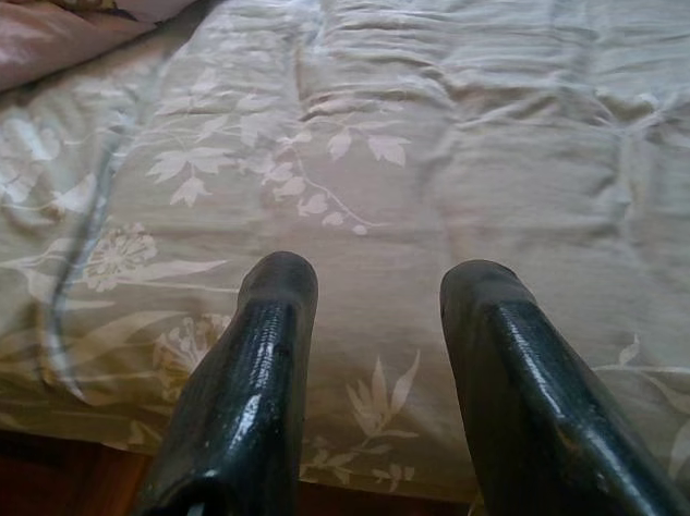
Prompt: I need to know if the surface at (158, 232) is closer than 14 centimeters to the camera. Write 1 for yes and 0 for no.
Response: 0

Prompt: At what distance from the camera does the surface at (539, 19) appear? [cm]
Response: Approx. 47.0 centimeters

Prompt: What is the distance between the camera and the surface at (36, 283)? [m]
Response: Approx. 0.341 meters

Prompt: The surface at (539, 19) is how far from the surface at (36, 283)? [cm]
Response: Approx. 54.3 centimeters

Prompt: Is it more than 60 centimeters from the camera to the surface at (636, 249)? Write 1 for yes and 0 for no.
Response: 0

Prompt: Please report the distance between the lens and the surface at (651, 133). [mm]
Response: Approx. 373 millimeters

